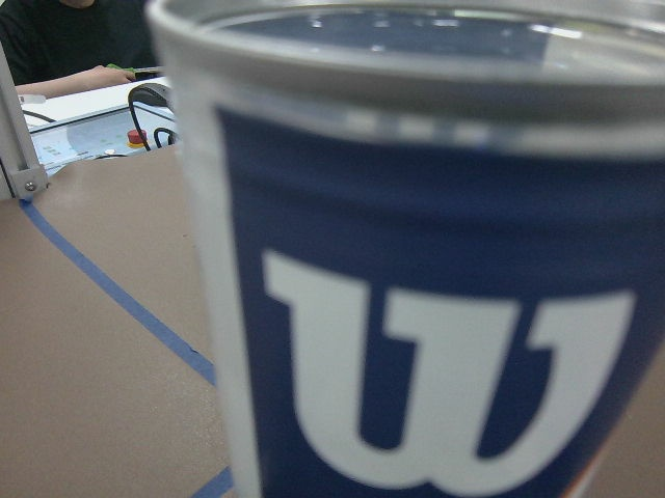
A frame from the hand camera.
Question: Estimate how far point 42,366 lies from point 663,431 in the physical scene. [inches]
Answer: Approx. 14.0 in.

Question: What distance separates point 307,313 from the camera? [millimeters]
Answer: Approx. 166 mm.

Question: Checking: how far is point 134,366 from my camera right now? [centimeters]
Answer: Approx. 29.0 cm.

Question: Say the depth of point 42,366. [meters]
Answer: Approx. 0.288 m.

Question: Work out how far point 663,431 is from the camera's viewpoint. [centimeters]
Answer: Approx. 25.9 cm.

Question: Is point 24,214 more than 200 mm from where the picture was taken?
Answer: Yep.

